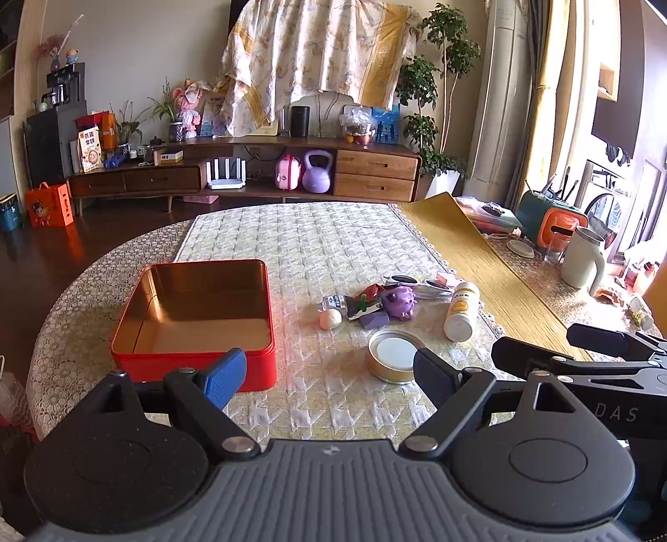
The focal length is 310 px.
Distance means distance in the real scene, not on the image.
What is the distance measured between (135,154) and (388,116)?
1.769 m

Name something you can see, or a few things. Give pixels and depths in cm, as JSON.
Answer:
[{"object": "empty red metal tin", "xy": [196, 317], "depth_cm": 40.4}, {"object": "round cloth-covered worktop", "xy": [292, 250], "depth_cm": 58.7}]

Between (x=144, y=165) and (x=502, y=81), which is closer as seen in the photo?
(x=502, y=81)

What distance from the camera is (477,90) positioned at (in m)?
1.603

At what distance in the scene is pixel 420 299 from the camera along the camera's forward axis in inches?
19.23

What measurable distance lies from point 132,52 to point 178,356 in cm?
240.2

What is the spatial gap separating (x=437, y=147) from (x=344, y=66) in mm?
789

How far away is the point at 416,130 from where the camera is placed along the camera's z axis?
5.820 feet

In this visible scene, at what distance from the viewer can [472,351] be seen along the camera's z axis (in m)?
0.393

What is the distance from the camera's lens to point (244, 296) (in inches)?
17.50

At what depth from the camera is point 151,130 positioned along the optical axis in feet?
5.881

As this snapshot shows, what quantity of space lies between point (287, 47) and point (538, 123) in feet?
5.117

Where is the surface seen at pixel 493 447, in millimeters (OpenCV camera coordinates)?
(35, 36, 53)

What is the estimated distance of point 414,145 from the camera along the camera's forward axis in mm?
1878

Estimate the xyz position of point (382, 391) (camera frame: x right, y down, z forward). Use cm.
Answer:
(5.9, 12.6, 33.1)

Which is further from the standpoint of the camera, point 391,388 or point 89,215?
point 89,215

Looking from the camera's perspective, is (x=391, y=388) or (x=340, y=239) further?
(x=340, y=239)

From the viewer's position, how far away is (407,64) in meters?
1.507
